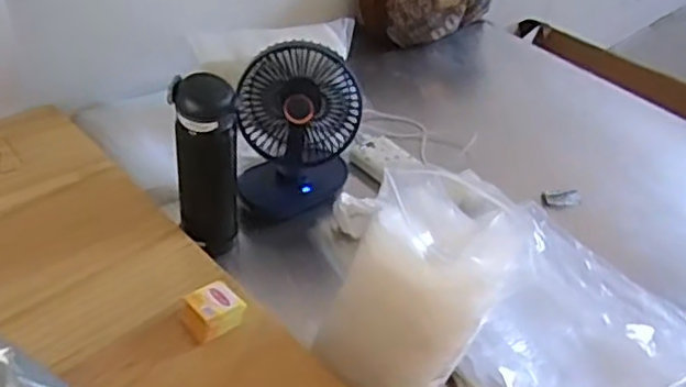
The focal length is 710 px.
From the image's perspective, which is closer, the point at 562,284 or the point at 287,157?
the point at 562,284

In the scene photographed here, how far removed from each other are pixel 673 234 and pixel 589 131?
255mm

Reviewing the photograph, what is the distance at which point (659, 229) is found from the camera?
1154 mm

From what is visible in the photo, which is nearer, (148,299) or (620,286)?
(148,299)

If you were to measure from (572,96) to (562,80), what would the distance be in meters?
0.034

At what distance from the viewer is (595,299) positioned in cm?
81.0

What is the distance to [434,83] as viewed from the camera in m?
1.321

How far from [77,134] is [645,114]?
0.911 meters

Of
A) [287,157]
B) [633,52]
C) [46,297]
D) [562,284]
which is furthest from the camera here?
[633,52]

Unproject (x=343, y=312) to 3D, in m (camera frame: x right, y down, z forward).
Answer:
(0.001, 0.112, 0.665)

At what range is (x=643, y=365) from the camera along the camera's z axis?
0.725 metres

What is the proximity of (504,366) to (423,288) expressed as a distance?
0.211 meters

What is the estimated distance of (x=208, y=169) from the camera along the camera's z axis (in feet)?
2.518

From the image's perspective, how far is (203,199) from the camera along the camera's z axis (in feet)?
2.561

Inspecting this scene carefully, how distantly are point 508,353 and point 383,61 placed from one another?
0.660 metres

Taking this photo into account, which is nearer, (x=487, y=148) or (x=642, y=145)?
(x=642, y=145)

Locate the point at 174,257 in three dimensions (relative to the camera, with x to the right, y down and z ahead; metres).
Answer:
(-0.183, 0.070, 0.767)

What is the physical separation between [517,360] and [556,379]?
47 millimetres

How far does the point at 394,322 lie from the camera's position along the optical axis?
0.606 metres

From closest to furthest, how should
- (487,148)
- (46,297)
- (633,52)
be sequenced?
(46,297) → (487,148) → (633,52)

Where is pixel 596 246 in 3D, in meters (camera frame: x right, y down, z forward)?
(0.445, 0.094, 1.243)

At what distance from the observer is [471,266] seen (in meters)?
0.530

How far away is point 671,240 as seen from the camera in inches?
44.28
